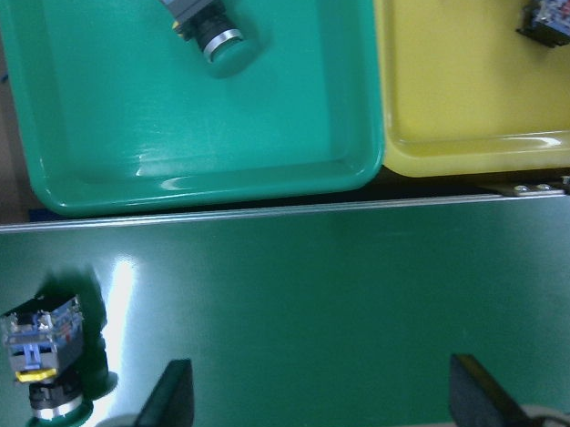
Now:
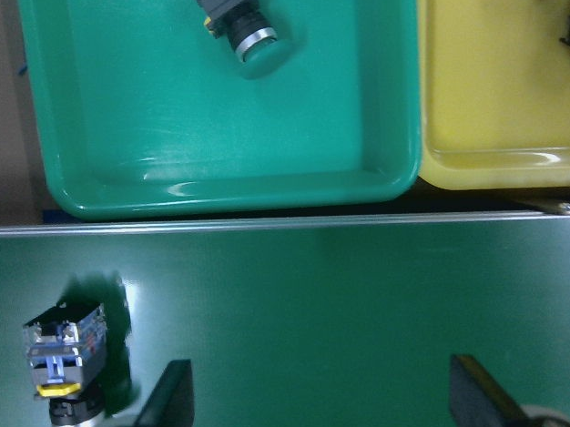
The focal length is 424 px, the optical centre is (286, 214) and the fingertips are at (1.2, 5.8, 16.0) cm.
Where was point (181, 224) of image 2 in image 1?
[158, 217]
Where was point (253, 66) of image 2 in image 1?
[221, 65]
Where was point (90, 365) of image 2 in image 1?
[66, 352]
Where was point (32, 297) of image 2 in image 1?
[10, 290]
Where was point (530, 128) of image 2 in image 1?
[491, 117]
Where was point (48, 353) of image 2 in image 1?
[25, 341]
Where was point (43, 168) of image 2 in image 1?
[26, 170]
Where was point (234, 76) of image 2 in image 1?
[204, 76]
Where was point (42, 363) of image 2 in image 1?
[20, 351]
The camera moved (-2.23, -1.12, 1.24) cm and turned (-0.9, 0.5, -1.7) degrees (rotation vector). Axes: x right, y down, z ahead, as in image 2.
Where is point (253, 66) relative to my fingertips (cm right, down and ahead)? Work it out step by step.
In image 1: (221, 65)
Lens distortion: small
With the camera's turn undone = (221, 65) rotated by (0.9, -0.5, 1.7) degrees = (221, 55)
Shift in x = 221 - 253 = -32 px
Pixels from centre = 221 - 286 = -65 px
Depth = (focal length * move right - pixels from centre * move ahead) / shift = (424 * (-2.23) - (-65) * 1.24) / (-32) = (-945.52 - (-80.6)) / (-32) = -864.92 / (-32) = 27.0 cm
Right of the camera = (x - centre x) * depth / focal length = (253 - 286) * 27.0 / 424 = -2.1 cm
Down from the camera = (y - centre y) * depth / focal length = (66 - 214) * 27.0 / 424 = -9.4 cm
From the fingertips = (right, down, depth) - fingertips = (-2.1, -9.4, 27.0) - (1.2, 5.8, 16.0) = (-3.3, -15.2, 11.0) cm
If I closed now, would that point be between the fingertips? no
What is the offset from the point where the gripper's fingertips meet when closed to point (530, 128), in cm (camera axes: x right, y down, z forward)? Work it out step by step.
In image 1: (491, 117)
Lens distortion: small
With the camera's turn undone = (491, 117) rotated by (0.9, -0.5, 1.7) degrees = (490, 116)
Shift in x = 490 - 530 = -40 px
Pixels from centre = 490 - 286 = 204 px
Depth = (focal length * move right - pixels from centre * move ahead) / shift = (424 * (-2.23) - 204 * 1.24) / (-40) = (-945.52 - 252.96) / (-40) = -1198.48 / (-40) = 30.0 cm
Right of the camera = (x - centre x) * depth / focal length = (530 - 286) * 30.0 / 424 = 17.3 cm
Down from the camera = (y - centre y) * depth / focal length = (128 - 214) * 30.0 / 424 = -6.1 cm
From the fingertips = (right, down, depth) - fingertips = (17.3, -6.1, 30.0) - (1.2, 5.8, 16.0) = (16.1, -11.9, 14.0) cm
If I closed now, would that point be between the fingertips? no
